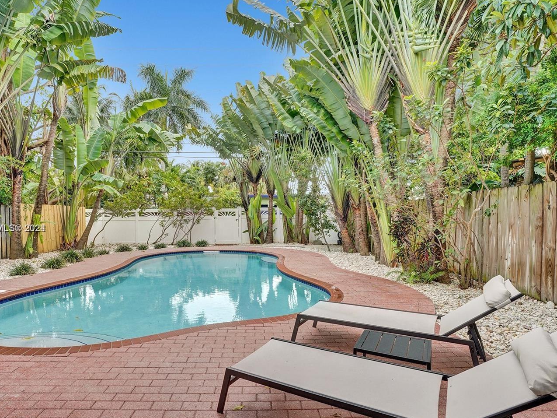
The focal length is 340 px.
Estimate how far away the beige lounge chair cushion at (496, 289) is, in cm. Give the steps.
Endpoints: (491, 278), (501, 304)
Physical size ≈ 25.6 cm
Size in the image = √((501 − 491)² + (304 − 278)²) = 28 px
Distance = focal length × physical size / size in the image = 340 × 25.6 / 28 = 310.9 cm
